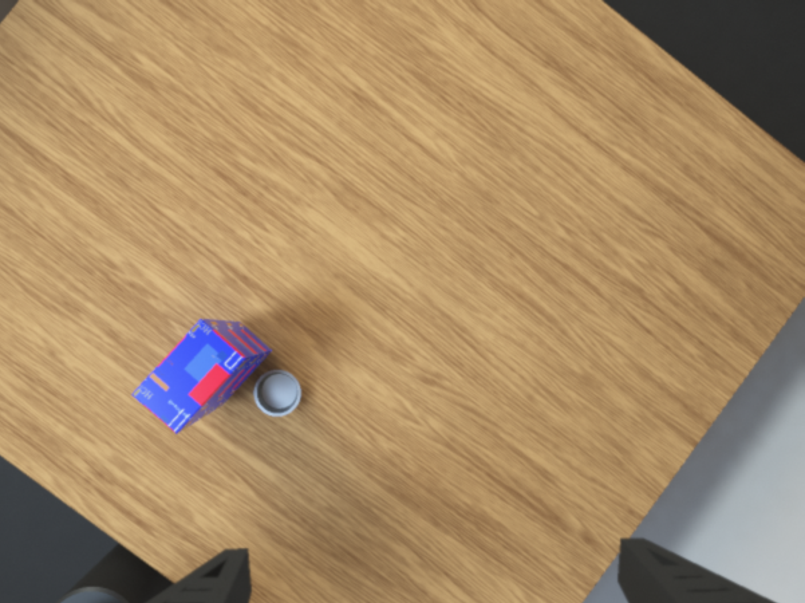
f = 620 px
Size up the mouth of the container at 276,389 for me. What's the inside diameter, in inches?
1.5
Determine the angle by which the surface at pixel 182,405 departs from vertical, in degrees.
90
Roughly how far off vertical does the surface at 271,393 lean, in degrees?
89
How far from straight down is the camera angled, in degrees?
6
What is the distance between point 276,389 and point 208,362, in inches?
6.8
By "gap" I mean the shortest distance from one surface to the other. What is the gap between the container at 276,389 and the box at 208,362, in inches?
0.4
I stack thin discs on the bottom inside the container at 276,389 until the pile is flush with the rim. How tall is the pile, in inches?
0.7
